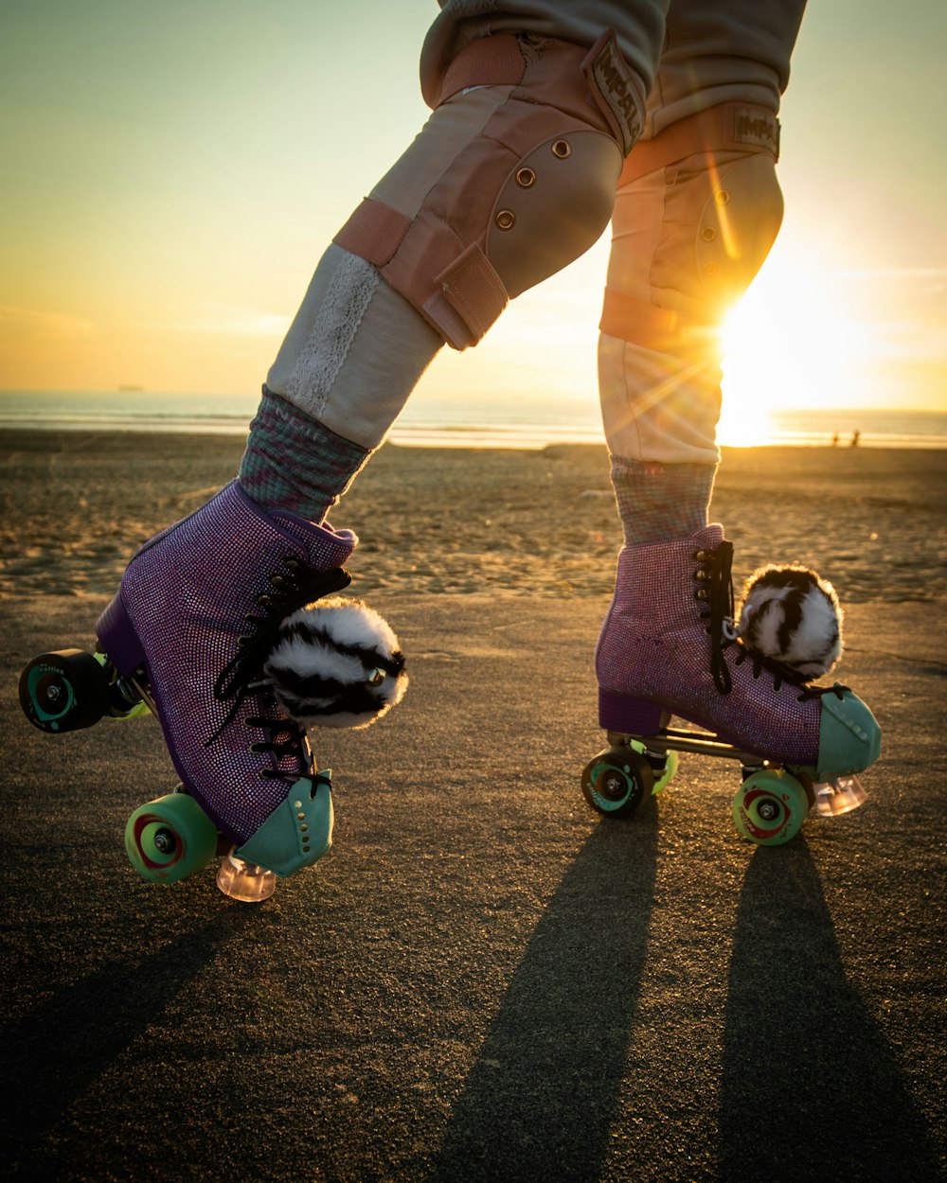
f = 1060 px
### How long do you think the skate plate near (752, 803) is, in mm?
close to 254 mm

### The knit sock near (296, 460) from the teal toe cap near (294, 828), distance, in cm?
That's roughly 26.7 cm.

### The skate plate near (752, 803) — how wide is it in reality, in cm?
Best guess: 8.9 cm.

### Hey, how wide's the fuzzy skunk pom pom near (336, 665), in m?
It measures about 0.102 m.

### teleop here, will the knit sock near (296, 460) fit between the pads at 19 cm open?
yes

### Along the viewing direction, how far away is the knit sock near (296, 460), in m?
Its depth is about 0.759 m.

